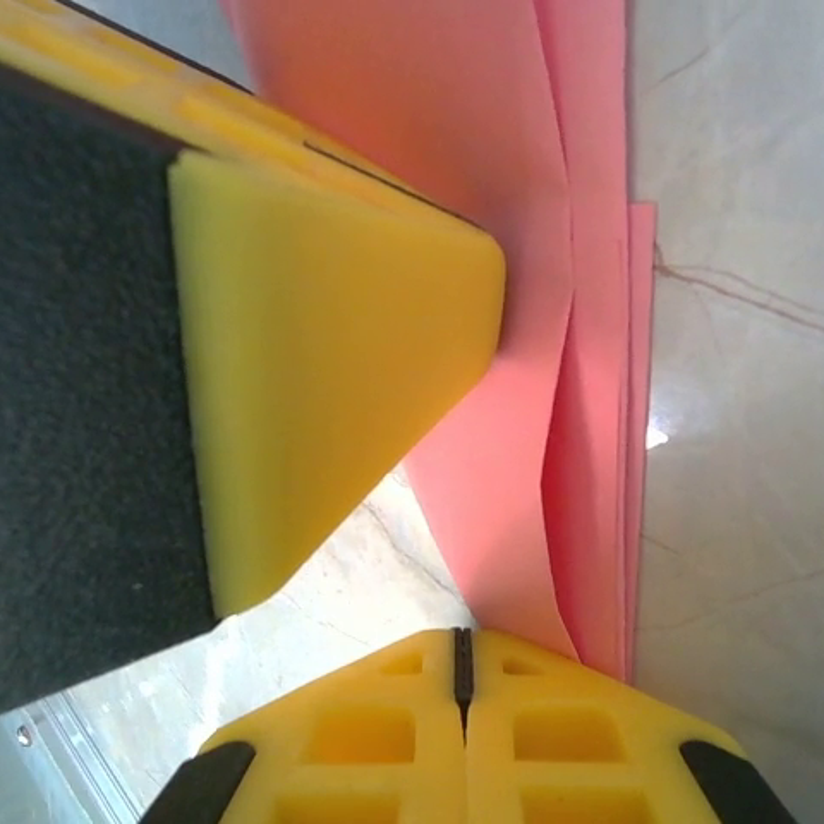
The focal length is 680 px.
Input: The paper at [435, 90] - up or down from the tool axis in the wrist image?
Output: up
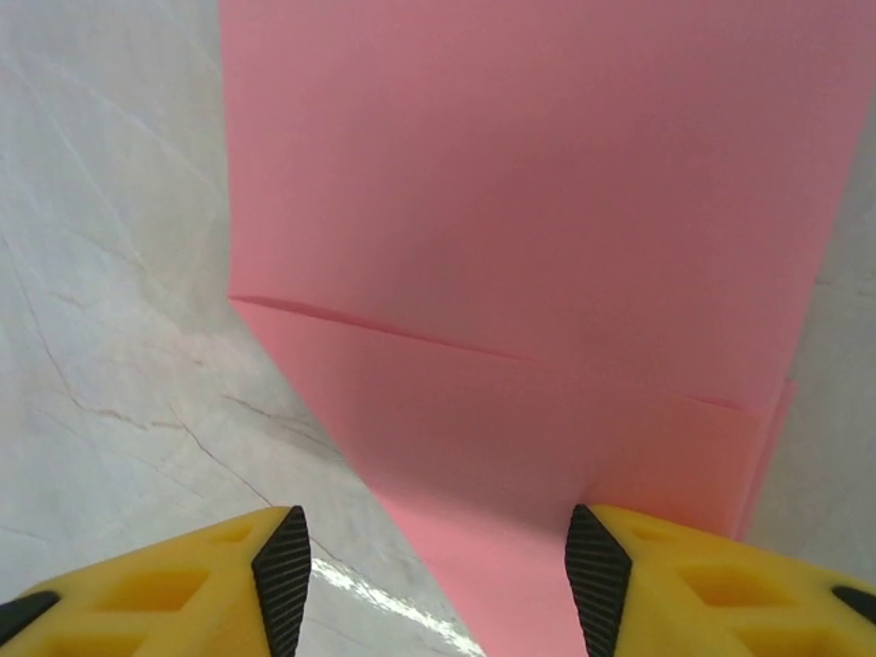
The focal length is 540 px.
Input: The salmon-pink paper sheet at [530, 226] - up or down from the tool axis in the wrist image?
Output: up
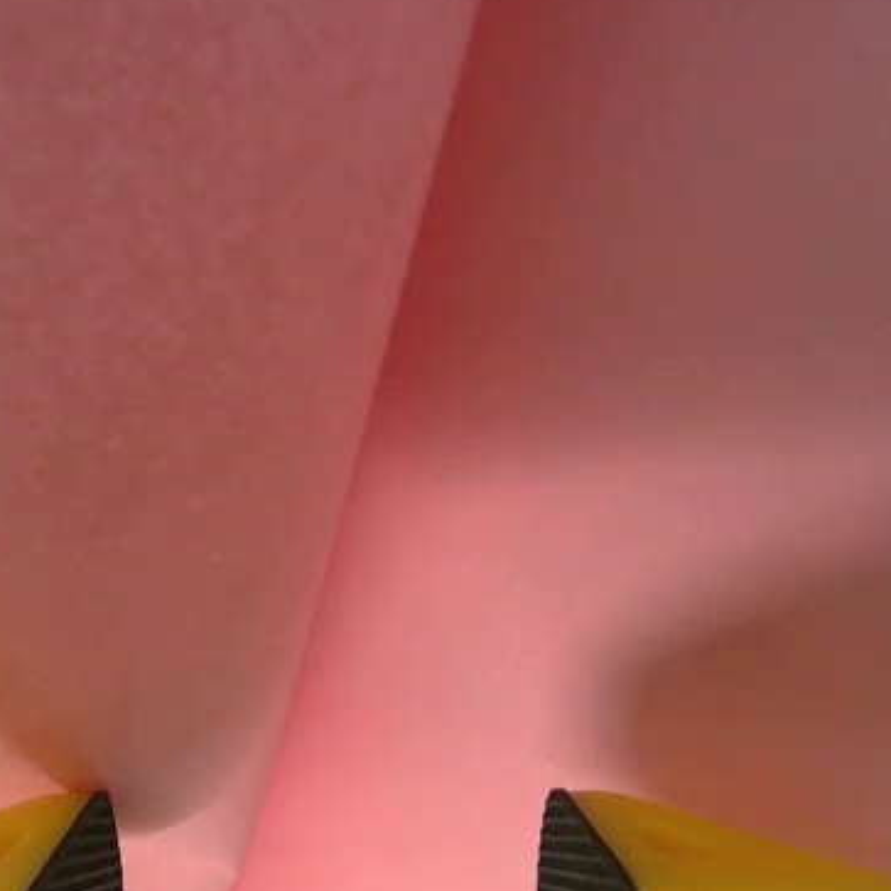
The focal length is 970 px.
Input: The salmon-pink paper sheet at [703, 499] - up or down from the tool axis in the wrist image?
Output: up
